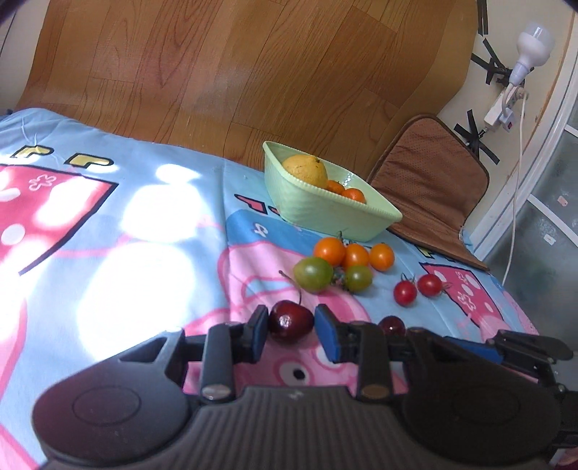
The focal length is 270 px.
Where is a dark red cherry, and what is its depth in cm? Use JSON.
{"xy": [291, 322], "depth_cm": 14.4}
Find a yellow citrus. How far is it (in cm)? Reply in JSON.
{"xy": [305, 169], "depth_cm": 31.9}
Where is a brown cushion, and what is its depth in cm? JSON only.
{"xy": [430, 188], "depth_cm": 55.0}
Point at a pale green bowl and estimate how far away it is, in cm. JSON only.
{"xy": [326, 214], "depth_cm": 28.8}
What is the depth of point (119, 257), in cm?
15.2
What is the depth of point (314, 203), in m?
0.273
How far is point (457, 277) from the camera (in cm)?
40.9
